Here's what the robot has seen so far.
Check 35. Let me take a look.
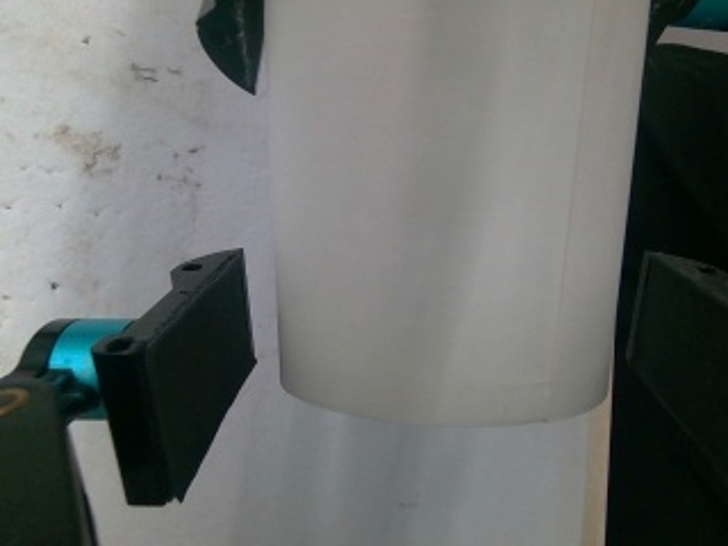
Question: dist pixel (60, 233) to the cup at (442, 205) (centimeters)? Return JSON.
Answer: {"estimate_cm": 14.0}

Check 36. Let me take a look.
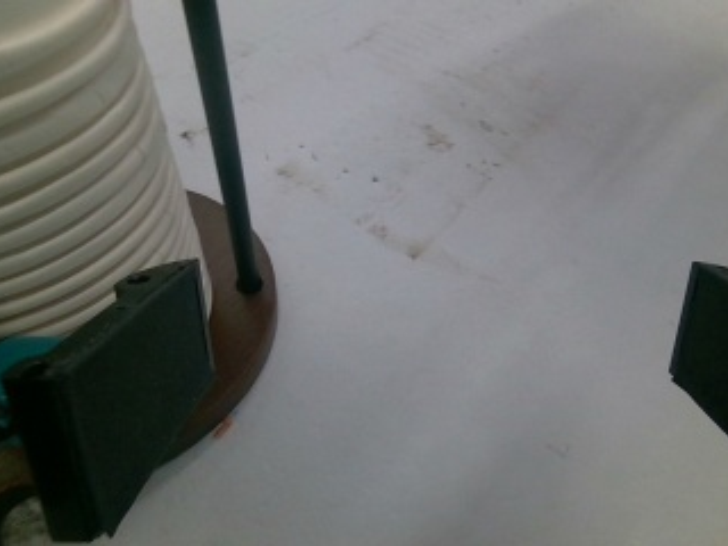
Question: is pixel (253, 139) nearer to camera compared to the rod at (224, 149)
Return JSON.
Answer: {"estimate": false}

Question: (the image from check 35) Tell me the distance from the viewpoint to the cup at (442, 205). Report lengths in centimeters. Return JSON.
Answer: {"estimate_cm": 6.8}

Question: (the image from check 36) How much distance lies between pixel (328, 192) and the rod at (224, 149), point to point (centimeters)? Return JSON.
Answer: {"estimate_cm": 9.2}

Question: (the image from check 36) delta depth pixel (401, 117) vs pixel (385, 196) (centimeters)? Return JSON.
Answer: {"estimate_cm": 3.8}

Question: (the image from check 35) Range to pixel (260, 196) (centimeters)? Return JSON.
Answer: {"estimate_cm": 16.6}

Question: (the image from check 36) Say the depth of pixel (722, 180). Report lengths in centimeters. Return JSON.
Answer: {"estimate_cm": 24.1}

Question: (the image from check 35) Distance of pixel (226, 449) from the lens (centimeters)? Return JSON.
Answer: {"estimate_cm": 15.8}

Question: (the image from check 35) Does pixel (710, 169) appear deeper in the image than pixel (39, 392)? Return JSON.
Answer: {"estimate": true}

